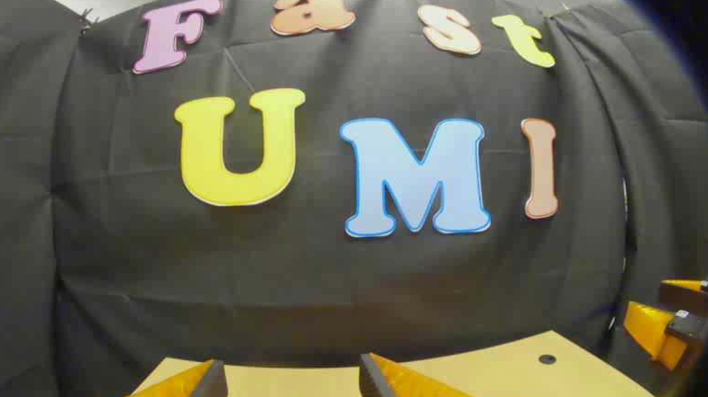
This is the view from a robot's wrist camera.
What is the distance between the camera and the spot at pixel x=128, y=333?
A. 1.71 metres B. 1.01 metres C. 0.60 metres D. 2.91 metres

C

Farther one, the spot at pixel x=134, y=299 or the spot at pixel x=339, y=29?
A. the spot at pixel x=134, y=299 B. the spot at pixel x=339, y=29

B

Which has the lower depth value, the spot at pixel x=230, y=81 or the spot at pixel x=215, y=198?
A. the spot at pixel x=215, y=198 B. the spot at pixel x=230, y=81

A

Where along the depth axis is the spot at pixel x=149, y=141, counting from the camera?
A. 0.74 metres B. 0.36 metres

A

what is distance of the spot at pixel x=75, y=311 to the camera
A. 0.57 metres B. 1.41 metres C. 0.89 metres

A

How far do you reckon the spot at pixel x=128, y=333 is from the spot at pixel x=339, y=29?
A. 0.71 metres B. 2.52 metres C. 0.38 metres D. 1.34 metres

D

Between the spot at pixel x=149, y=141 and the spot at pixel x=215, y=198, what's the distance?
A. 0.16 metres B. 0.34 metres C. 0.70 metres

B

